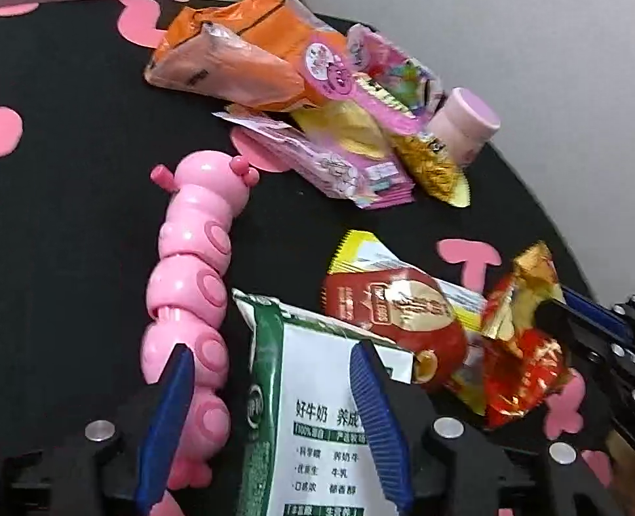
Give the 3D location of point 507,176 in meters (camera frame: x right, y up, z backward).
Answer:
(0.215, 0.089, -0.410)

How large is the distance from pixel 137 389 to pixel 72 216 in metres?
0.086

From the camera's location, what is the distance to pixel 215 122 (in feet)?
0.781

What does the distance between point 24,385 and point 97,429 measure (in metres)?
0.077

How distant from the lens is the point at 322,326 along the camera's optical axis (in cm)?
14.7

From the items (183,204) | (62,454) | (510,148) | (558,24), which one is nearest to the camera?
(62,454)

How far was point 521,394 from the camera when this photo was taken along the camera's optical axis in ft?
0.590

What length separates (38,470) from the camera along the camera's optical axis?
0.187 feet

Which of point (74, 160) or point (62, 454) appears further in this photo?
point (74, 160)

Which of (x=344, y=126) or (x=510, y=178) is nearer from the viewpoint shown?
(x=344, y=126)

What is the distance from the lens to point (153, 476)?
6.7 cm

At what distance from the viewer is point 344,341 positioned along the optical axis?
147 millimetres

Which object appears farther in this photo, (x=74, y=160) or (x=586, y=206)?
(x=586, y=206)

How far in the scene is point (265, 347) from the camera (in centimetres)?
13.5

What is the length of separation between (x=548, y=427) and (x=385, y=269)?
177mm

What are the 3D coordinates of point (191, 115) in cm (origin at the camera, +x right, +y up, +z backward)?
(-7.7, 9.0, -23.2)

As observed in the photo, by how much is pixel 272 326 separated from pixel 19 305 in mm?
105

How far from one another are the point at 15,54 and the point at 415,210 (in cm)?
31.0

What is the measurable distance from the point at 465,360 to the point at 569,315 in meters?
0.061

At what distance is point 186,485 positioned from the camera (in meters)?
0.119

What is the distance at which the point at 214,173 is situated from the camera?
0.560ft

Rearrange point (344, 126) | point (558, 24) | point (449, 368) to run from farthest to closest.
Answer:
point (558, 24)
point (344, 126)
point (449, 368)

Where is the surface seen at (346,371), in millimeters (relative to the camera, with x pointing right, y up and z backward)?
(11, -41, -143)
